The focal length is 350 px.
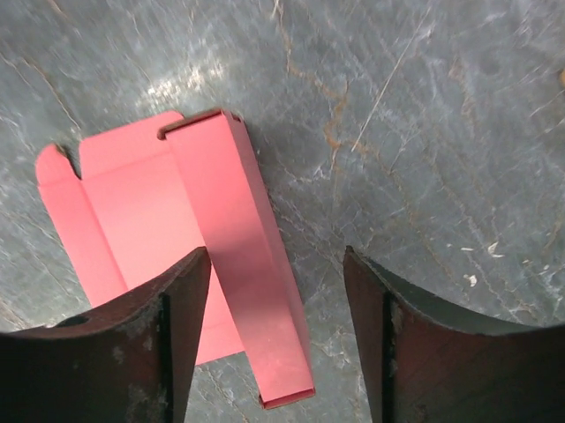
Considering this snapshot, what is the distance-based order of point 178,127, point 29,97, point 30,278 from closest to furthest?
point 178,127, point 29,97, point 30,278

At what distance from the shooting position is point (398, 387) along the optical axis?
3.36 inches

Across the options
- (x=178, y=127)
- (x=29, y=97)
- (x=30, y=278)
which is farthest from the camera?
(x=30, y=278)

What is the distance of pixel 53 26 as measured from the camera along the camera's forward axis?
0.624 feet

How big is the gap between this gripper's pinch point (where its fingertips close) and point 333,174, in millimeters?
84

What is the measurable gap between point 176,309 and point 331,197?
13.6cm

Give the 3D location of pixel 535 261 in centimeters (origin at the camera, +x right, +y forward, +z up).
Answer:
(17.2, 23.1, -3.3)

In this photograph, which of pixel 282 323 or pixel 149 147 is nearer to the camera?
pixel 282 323

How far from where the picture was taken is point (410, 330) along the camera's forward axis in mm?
77

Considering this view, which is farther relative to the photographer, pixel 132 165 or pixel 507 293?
pixel 507 293

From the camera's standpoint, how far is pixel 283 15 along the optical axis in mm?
194

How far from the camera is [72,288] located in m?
0.221

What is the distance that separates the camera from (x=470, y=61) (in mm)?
203

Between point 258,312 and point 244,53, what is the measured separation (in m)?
0.144

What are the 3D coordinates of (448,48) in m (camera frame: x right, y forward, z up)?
(0.099, 0.201, 0.097)

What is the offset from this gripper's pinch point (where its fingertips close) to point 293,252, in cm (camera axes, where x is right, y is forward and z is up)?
(1.0, 7.4, -0.8)

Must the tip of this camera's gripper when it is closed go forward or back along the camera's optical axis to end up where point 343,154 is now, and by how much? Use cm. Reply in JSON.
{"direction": "forward", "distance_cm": 6.2}

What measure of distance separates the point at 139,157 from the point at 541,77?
247 millimetres

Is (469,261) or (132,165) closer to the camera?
(132,165)

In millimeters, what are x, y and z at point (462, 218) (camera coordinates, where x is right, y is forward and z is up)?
(118, 223, -5)

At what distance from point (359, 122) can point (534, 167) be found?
0.118m

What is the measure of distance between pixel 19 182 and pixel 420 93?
24.7 centimetres

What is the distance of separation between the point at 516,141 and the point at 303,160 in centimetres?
13.5

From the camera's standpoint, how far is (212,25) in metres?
0.193

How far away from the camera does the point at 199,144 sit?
0.417 ft

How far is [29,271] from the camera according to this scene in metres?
0.217

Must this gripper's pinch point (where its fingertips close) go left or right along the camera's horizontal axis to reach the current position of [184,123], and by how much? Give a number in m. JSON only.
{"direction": "left", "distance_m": 0.033}
